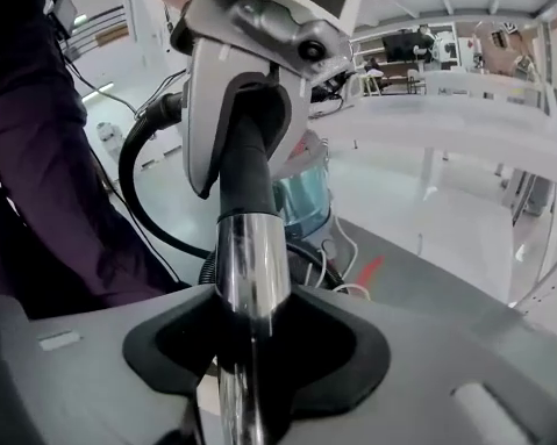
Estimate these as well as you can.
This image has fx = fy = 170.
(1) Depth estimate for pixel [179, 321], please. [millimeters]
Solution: Approximately 66 mm
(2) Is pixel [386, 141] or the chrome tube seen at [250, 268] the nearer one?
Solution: The chrome tube seen at [250, 268]
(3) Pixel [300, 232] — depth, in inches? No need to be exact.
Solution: Approximately 21 in
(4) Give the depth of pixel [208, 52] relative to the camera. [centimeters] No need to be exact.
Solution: Approximately 6 cm
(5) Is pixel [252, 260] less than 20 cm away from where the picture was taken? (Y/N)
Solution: Y
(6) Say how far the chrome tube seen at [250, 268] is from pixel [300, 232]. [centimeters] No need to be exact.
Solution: Approximately 44 cm
